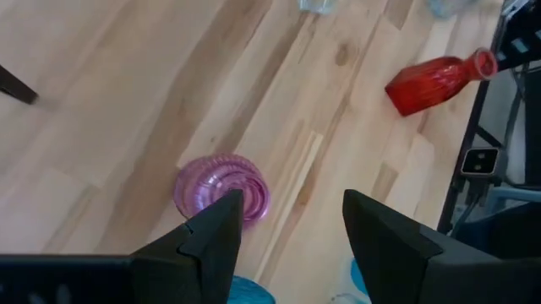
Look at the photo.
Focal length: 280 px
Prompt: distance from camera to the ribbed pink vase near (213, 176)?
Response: 21 centimetres

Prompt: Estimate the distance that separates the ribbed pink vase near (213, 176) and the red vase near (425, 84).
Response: 29 centimetres

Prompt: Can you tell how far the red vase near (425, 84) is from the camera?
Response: 34 centimetres

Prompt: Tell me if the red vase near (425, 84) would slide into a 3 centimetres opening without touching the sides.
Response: no

